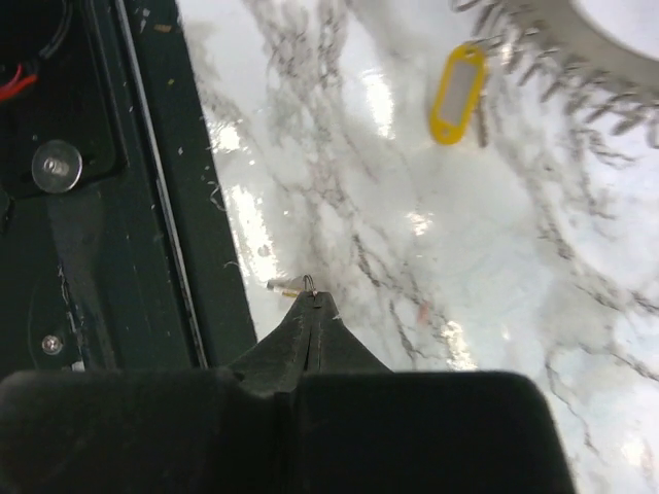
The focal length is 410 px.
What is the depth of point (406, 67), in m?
0.221
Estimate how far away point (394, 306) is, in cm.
21.8
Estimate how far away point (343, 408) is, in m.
0.032
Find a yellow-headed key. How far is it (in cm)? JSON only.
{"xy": [465, 71], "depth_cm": 21.9}
